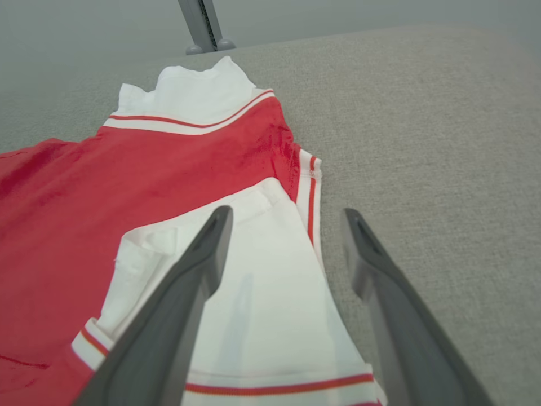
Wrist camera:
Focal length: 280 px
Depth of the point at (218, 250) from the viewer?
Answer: 87 mm
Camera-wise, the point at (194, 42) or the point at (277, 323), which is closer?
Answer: The point at (277, 323)
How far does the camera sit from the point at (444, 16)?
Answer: 519 mm
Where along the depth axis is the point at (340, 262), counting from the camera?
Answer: 162 mm
